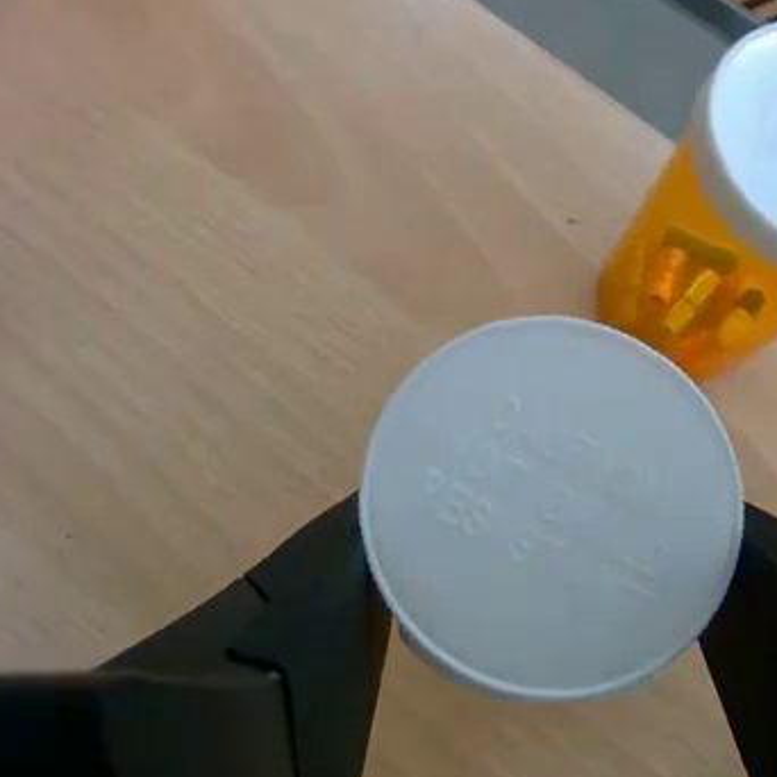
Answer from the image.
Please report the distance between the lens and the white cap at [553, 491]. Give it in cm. Depth: 8.6 cm.
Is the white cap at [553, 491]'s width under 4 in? Yes
